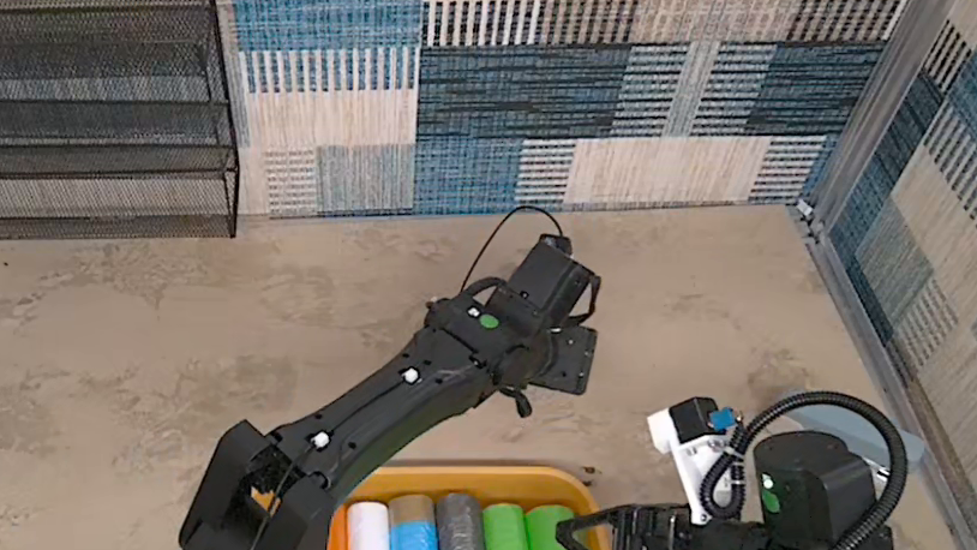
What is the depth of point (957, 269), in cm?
100.5
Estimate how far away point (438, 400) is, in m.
0.687
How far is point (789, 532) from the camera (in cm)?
59.3
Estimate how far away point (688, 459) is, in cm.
69.2
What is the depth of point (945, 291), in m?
1.028
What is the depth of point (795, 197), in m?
1.258
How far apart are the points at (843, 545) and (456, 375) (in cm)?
27.8
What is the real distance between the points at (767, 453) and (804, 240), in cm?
72.2
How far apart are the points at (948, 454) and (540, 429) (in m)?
0.463
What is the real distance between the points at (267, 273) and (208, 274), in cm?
7.6
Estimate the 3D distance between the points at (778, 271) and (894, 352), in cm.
16.6
